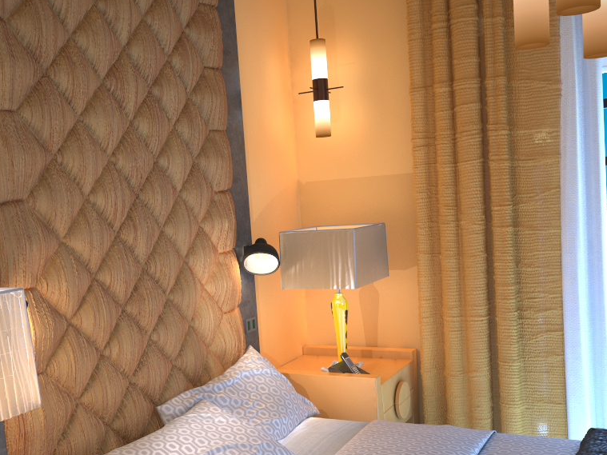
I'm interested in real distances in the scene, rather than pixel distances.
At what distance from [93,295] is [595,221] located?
244 cm

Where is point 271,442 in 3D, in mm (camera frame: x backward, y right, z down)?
(-2725, -124, 841)

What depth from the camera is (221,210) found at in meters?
3.39

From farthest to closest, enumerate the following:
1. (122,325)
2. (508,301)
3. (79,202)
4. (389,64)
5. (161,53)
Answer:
(389,64)
(508,301)
(161,53)
(122,325)
(79,202)

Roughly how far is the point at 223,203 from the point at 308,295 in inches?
46.6

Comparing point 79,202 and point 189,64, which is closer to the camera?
point 79,202

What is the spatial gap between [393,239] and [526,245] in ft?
2.50

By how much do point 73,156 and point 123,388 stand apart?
2.97 ft

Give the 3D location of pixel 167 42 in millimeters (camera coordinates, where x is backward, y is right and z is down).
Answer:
(-3080, -586, -793)

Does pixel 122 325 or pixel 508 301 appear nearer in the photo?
pixel 122 325

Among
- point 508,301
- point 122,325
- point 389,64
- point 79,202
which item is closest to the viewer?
point 79,202

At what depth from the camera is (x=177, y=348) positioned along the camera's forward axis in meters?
3.02

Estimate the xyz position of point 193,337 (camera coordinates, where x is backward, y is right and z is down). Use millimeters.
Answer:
(-3138, -495, 491)

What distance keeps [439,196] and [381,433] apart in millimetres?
1380

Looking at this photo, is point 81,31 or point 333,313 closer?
point 81,31

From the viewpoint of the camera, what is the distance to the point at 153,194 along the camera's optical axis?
2926mm

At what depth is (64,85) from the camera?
2.51 m

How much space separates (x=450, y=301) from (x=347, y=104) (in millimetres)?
1290

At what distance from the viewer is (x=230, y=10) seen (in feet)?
11.9

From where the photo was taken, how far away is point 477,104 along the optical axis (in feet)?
12.1

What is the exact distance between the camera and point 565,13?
1617mm

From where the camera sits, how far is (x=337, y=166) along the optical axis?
425 centimetres

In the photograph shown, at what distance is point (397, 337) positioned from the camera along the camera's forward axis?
13.6 ft
